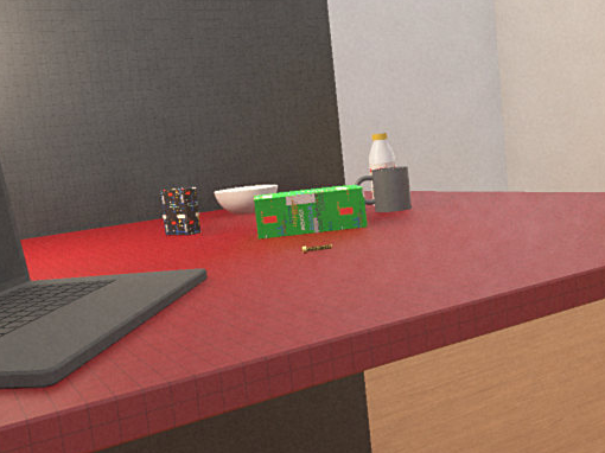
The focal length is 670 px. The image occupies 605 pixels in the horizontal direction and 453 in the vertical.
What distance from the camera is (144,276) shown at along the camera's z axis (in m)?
0.74

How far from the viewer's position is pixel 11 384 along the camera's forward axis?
43.1cm

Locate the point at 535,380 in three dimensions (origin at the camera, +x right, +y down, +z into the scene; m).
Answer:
(0.907, 0.599, 2.686)

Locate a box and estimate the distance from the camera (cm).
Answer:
(310, 211), 104.5 cm

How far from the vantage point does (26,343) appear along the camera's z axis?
1.638 feet

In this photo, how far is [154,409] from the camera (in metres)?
0.41

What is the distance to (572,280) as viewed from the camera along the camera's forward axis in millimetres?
597

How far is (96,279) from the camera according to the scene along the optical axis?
29.74 inches

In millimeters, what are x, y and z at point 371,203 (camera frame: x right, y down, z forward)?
(128, -43, 1255)

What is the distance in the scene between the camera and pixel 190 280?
69.7 centimetres

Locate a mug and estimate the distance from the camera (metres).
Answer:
[389,189], 1.227 metres

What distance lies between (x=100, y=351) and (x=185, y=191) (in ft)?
2.34

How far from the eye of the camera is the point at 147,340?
1.700 feet
